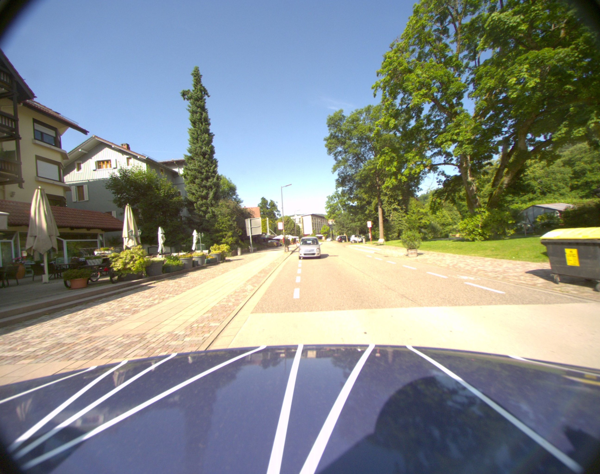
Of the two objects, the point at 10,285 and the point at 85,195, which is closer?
the point at 10,285

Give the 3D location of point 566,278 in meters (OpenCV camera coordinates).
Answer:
(6.82, 0.99, 5.42)

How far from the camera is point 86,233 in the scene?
16145mm

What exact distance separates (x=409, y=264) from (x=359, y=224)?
941 inches

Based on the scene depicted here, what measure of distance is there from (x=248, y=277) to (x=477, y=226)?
16980 mm

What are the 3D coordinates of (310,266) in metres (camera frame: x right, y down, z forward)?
(0.51, 1.56, 11.91)

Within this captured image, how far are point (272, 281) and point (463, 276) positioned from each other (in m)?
7.30

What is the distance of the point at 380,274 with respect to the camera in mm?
8832

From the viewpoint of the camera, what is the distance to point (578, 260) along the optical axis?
5.09m

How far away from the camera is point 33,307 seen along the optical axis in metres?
5.52

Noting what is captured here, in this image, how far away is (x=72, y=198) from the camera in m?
23.7

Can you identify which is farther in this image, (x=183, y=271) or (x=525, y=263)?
(x=183, y=271)

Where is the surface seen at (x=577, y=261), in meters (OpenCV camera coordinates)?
(6.68, 0.53, 5.10)

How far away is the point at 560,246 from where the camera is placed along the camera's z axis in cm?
538

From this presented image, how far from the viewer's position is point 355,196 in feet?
117

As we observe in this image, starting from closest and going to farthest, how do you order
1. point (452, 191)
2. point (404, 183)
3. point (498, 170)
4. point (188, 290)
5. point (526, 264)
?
1. point (188, 290)
2. point (526, 264)
3. point (498, 170)
4. point (452, 191)
5. point (404, 183)

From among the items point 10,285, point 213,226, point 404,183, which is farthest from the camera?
point 404,183

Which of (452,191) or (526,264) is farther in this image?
(452,191)

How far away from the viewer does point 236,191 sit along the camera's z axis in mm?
38487

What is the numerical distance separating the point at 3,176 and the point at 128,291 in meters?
13.3

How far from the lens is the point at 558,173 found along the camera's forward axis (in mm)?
51378

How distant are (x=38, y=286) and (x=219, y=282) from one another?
835 centimetres

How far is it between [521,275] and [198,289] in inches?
445
